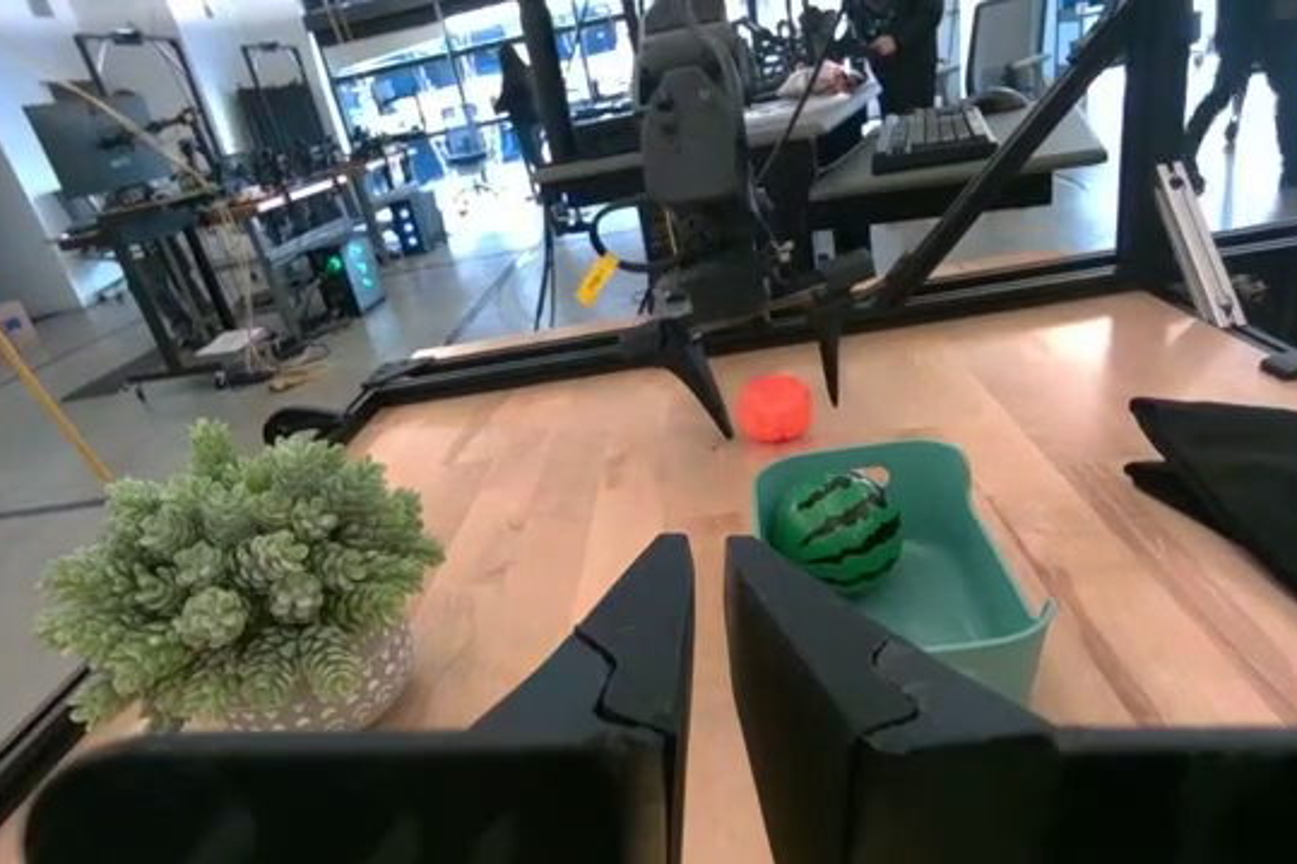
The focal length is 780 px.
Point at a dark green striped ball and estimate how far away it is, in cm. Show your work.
Pixel: (836, 537)
Edges: (790, 492), (894, 562)
Size in the image = √((894 − 790)² + (562 − 492)²) = 125 px
Real size ≈ 5.5 cm
Depth = focal length × real size / size in the image = 780 × 5.5 / 125 = 34.3 cm
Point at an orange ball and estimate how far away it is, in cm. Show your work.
Pixel: (776, 395)
Edges: (739, 407), (809, 407)
Size in the image = 809 − 739 = 70 px
Real size ≈ 4.7 cm
Depth = focal length × real size / size in the image = 780 × 4.7 / 70 = 52.4 cm
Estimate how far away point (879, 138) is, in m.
1.12
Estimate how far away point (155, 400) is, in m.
3.83
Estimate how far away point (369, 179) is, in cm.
475.6
